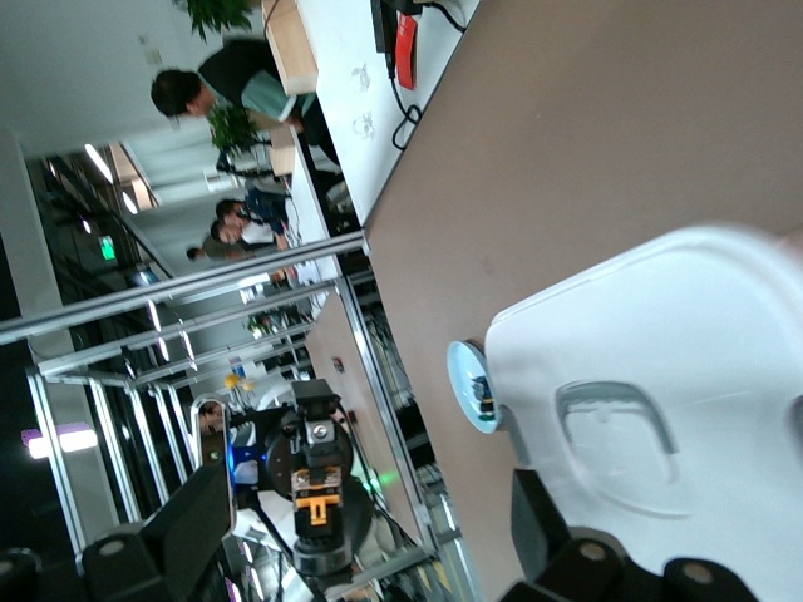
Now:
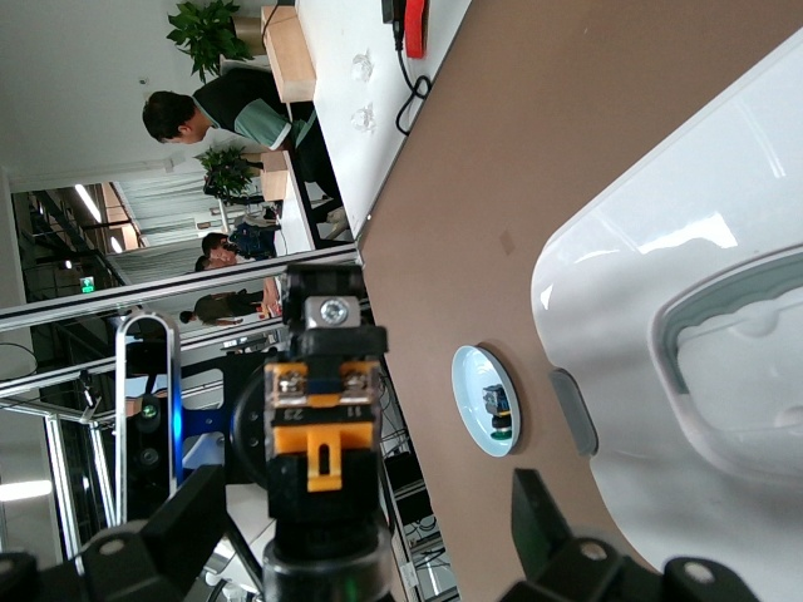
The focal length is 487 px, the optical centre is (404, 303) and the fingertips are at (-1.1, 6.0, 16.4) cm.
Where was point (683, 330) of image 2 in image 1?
[569, 404]
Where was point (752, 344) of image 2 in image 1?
[600, 425]
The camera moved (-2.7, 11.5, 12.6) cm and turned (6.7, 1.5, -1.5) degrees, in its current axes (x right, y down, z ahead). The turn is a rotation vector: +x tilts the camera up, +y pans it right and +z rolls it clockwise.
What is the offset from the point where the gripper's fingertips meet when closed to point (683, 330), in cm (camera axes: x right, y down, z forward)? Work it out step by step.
Match in image 1: (569, 404)
Lens distortion: small
With the camera's turn undone = (569, 404) rotated by (-6.7, -1.5, 1.5) degrees = (556, 468)
Parallax in y = 468 - 330 = 138 px
Pixels from centre = 468 - 303 = 165 px
Depth = (focal length * move down - pixels from centre * move ahead) / parallax = (487 * 11.5 - 165 * 12.6) / 138 = (5600.5 - 2079) / 138 = 3521.5 / 138 = 25.5 cm
Right of the camera = (x - centre x) * depth / focal length = (683 - 404) * 25.5 / 487 = 14.6 cm
Down from the camera = (y - centre y) * depth / focal length = (330 - 303) * 25.5 / 487 = 1.4 cm
Offset = (right, down, depth) - fingertips = (14.6, 1.4, 25.5) - (-1.1, 6.0, 16.4) = (15.7, -4.6, 9.1) cm
Would the fingertips close on that exact spot? no
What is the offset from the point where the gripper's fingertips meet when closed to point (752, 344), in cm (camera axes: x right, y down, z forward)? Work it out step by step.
Match in image 1: (600, 425)
Lens distortion: small
With the camera's turn undone = (600, 425) rotated by (-6.7, -1.5, 1.5) degrees = (588, 491)
Parallax in x = 588 - 752 = -164 px
Pixels from centre = 588 - 404 = 184 px
Depth = (focal length * move right - pixels from centre * move ahead) / parallax = (487 * (-2.7) - 184 * 12.6) / (-164) = (-1314.9 - 2318.4) / (-164) = -3633.3 / (-164) = 22.2 cm
Right of the camera: about 16.1 cm
Down from the camera: about 1.9 cm
Offset = (right, down, depth) - fingertips = (16.1, 1.9, 22.2) - (-1.1, 6.0, 16.4) = (17.2, -4.1, 5.8) cm
Would the fingertips close on that exact spot? no
